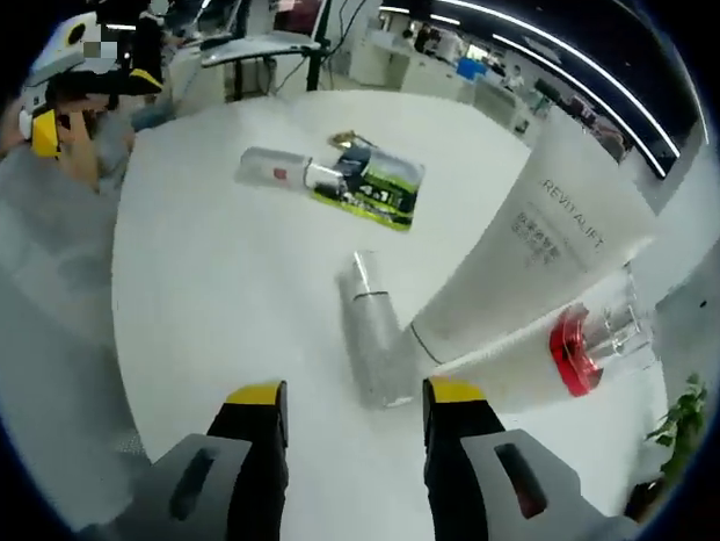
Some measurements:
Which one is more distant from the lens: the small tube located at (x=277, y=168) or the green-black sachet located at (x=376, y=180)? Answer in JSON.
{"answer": "green-black sachet"}
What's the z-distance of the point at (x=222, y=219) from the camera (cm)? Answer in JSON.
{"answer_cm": 22.3}
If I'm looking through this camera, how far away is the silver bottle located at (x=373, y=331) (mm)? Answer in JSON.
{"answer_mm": 166}
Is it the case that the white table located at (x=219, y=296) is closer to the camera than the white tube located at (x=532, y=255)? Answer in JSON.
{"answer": false}
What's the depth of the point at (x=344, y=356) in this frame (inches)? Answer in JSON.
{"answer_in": 7.0}
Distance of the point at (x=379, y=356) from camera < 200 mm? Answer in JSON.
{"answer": true}
